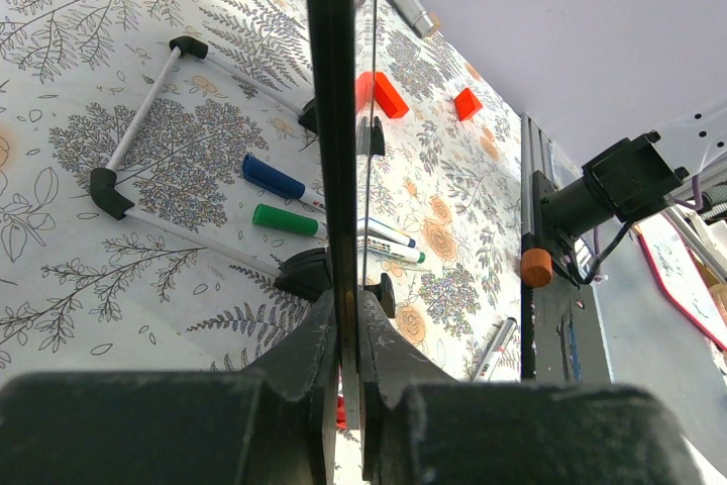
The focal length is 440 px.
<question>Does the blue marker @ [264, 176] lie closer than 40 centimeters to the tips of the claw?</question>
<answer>yes</answer>
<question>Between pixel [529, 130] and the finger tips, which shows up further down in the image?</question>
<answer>the finger tips</answer>
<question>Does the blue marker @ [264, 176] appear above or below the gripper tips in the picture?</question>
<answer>above</answer>
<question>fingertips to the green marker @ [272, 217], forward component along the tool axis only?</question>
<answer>9.5 centimeters</answer>
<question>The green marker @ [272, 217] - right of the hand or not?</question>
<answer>no</answer>
